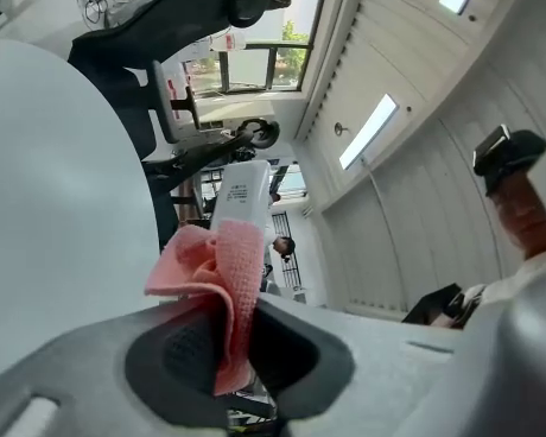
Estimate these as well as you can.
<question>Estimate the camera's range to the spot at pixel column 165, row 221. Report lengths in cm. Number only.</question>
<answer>89.5</answer>
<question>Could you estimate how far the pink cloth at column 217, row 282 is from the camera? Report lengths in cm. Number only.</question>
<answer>9.2</answer>
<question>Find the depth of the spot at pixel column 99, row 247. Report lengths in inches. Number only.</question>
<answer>6.7</answer>
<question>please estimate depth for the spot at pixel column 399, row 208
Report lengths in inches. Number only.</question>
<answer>87.8</answer>
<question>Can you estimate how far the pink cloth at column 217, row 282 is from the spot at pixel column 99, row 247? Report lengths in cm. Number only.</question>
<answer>21.6</answer>
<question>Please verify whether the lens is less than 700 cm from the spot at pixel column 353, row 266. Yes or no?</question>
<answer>Yes.</answer>
